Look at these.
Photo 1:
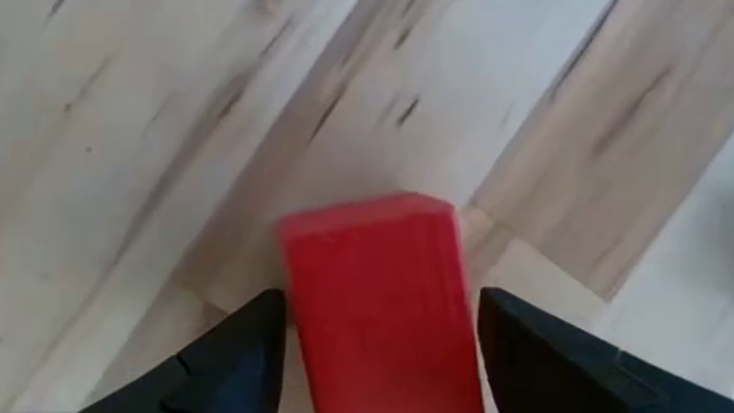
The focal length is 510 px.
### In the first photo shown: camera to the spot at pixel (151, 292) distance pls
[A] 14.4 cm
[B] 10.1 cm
[B]

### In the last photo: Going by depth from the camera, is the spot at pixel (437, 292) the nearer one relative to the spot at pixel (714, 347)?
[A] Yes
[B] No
[A]

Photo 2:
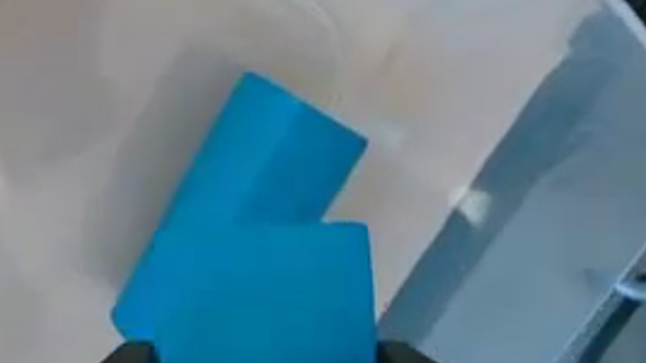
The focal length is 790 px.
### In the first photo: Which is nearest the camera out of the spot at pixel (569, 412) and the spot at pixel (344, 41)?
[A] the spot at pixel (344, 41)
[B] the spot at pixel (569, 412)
[B]

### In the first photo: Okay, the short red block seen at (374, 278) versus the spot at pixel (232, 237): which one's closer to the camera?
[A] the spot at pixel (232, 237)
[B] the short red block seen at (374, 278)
[B]

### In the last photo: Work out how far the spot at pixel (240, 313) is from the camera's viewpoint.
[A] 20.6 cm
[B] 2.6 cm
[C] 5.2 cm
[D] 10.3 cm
[D]

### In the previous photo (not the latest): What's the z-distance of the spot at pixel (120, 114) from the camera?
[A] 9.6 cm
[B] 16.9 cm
[A]

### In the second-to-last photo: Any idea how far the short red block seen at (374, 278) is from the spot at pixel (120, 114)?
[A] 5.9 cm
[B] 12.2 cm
[A]

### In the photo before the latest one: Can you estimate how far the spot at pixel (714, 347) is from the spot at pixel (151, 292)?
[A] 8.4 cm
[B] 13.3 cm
[B]

